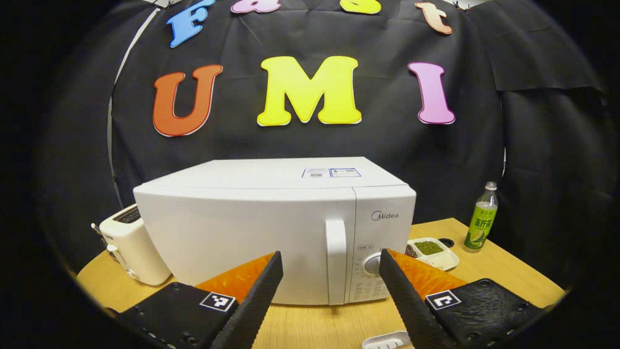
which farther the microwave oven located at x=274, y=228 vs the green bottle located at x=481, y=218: The green bottle.
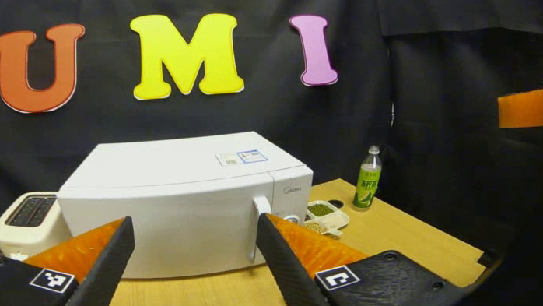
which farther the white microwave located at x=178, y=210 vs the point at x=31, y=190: The point at x=31, y=190.
